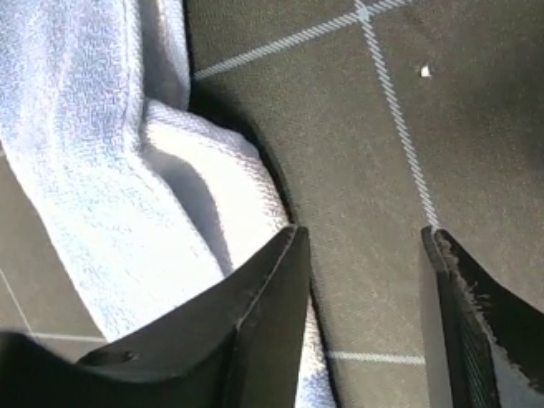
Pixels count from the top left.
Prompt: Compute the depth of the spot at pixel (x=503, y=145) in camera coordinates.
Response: Around 15.6 centimeters

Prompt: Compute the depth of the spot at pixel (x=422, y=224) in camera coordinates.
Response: Around 18.5 centimeters

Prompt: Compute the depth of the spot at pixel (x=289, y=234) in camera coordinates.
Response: Around 13.3 centimeters

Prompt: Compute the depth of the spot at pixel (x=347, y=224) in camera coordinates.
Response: Around 20.5 centimeters

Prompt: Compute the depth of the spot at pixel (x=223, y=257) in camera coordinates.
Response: Around 22.9 centimeters

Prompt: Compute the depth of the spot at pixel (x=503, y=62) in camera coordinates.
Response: Around 14.7 centimeters

